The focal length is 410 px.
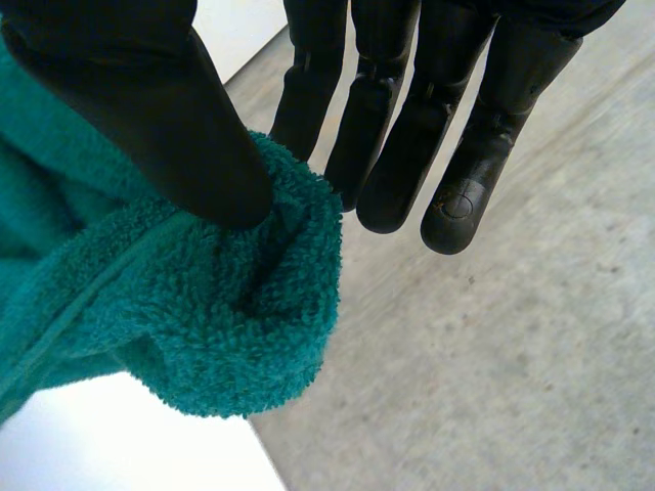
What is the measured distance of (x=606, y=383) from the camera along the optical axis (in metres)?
0.51

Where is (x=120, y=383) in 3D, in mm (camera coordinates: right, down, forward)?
(-253, 175, 497)

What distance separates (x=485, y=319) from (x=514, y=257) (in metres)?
0.10

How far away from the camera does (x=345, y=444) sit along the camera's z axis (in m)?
0.61

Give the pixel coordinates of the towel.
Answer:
[185, 318]

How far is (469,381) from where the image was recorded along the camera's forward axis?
57.2cm

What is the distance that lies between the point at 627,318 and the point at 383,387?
343 mm

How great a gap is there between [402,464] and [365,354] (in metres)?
0.16

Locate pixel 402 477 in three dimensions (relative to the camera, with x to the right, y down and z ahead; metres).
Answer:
(0.112, 0.336, 0.572)

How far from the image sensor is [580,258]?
0.56 meters

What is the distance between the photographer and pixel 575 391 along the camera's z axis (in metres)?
0.52

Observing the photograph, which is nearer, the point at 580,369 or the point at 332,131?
the point at 580,369

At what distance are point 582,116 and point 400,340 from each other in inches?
17.28

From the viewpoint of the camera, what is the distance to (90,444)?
16.07 inches

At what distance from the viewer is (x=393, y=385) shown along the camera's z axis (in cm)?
60.7

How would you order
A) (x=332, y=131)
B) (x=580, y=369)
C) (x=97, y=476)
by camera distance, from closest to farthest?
(x=97, y=476) < (x=580, y=369) < (x=332, y=131)

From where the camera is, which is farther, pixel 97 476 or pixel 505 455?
pixel 505 455

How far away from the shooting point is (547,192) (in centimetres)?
59.7
